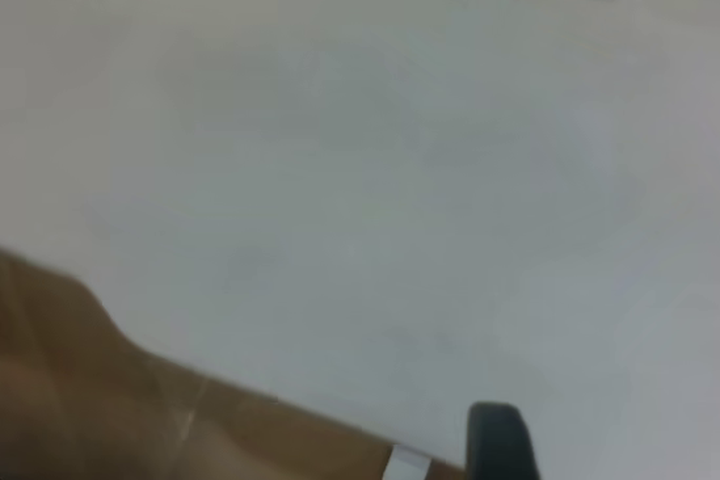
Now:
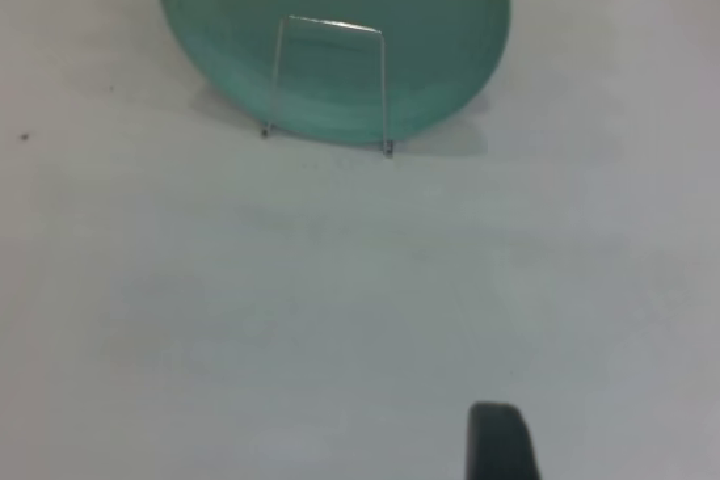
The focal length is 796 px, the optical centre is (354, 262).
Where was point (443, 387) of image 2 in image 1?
[502, 240]
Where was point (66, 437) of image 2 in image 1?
[131, 198]
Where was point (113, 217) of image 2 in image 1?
out of view
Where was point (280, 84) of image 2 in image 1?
out of view
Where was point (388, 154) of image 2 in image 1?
out of view
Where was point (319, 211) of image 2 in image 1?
[422, 25]
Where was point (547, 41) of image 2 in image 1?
out of view
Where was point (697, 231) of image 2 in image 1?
out of view
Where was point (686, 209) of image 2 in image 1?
out of view
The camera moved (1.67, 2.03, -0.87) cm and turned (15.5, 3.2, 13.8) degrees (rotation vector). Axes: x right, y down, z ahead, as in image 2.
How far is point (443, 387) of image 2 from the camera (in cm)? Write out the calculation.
Match in image 1: (502, 240)
Lens distortion: small
Without the rotation = (502, 240) rotated by (-15.5, -3.2, -13.8) degrees = (476, 426)
Disparity in y = 426 - 387 = 39 px
Pixels from centre = 426 - 262 = 164 px
Depth = (focal length * move down - pixels from centre * move ahead) / disparity = (796 * 2.03 - 164 * (-0.87)) / 39 = (1615.88 - (-142.68)) / 39 = 1758.56 / 39 = 45.1 cm
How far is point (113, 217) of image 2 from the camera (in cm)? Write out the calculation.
Match in image 1: out of view, so can't triangulate
Depth ~ 49.9 cm
